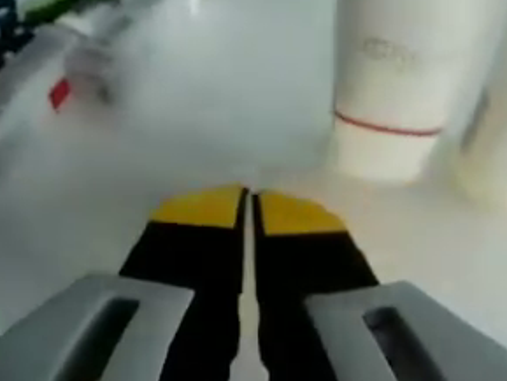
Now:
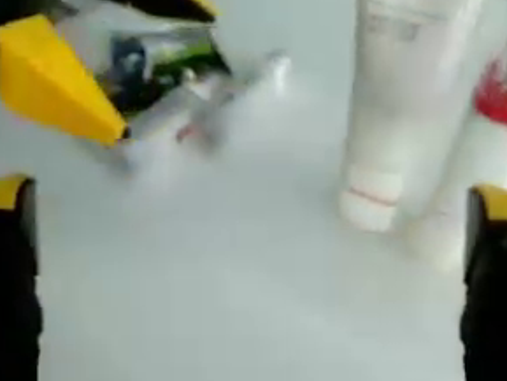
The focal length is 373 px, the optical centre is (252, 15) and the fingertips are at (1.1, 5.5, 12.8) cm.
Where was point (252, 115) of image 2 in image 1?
[162, 48]
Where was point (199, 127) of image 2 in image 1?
[83, 73]
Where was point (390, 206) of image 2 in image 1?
[424, 136]
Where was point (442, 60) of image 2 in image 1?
out of view
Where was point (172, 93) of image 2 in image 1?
[42, 34]
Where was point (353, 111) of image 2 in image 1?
out of view
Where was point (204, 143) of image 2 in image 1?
[96, 100]
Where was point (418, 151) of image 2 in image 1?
[477, 5]
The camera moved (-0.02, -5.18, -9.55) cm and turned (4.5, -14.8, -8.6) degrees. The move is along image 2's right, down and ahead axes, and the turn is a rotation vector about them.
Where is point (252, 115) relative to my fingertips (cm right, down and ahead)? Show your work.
In image 1: (162, 48)
Lens distortion: small
Corrected for the turn = (162, 48) rotated by (-4.5, 14.8, 8.6) degrees = (253, 70)
Parallax in y = 70 - 115 = -45 px
Pixels from centre = 70 - 15 = 55 px
Depth = (focal length * move down - pixels from centre * move ahead) / parallax = (373 * (-5.18) - 55 * (-9.55)) / (-45) = (-1932.14 - (-525.25)) / (-45) = -1406.89 / (-45) = 31.3 cm
Right of the camera: about 0.0 cm
Down from the camera: about 8.6 cm
Offset = (right, down, depth) - fingertips = (0.0, 8.6, 31.3) - (1.1, 5.5, 12.8) = (-1.1, 3.1, 18.5) cm
Between the fingers? no
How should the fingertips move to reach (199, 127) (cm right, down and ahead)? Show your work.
In image 1: (83, 73)
Lens distortion: significant, but it mostly cancels in the depth
Corrected for the turn = (83, 73) rotated by (-4.5, 14.8, 8.6) degrees = (179, 80)
Parallax in y = 80 - 127 = -47 px
Pixels from centre = 80 - 15 = 65 px
Depth = (focal length * move down - pixels from centre * move ahead) / parallax = (373 * (-5.18) - 65 * (-9.55)) / (-47) = (-1932.14 - (-620.75)) / (-47) = -1311.39 / (-47) = 27.9 cm
Right of the camera: about -4.1 cm
Down from the camera: about 8.7 cm
Offset = (right, down, depth) - fingertips = (-4.1, 8.7, 27.9) - (1.1, 5.5, 12.8) = (-5.2, 3.2, 15.1) cm
Between the fingers? no
